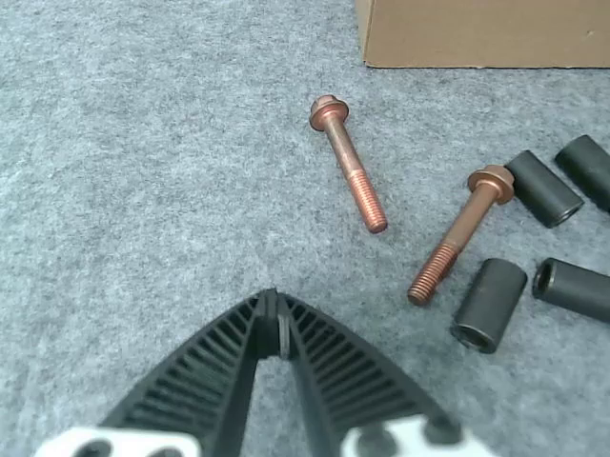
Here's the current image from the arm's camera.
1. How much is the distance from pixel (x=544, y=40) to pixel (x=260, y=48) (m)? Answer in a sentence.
Measured point to point, pixel (x=544, y=40) and pixel (x=260, y=48) are 0.160 meters apart.
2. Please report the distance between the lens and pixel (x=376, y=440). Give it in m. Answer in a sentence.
The estimated depth of pixel (x=376, y=440) from the camera is 0.073 meters.
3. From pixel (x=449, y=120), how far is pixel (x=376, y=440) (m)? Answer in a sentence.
distance from pixel (x=449, y=120) to pixel (x=376, y=440) is roughly 0.195 meters
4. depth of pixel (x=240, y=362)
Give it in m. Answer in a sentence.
Seen from the camera, pixel (x=240, y=362) lies at a depth of 0.095 meters.
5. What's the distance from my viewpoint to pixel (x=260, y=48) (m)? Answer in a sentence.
Pixel (x=260, y=48) is at a depth of 0.259 meters.
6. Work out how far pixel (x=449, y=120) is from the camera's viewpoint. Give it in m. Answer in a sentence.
The camera sees pixel (x=449, y=120) at a depth of 0.231 meters.
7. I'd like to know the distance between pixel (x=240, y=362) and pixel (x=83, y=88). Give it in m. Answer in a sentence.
Between pixel (x=240, y=362) and pixel (x=83, y=88), the distance is 0.210 meters.
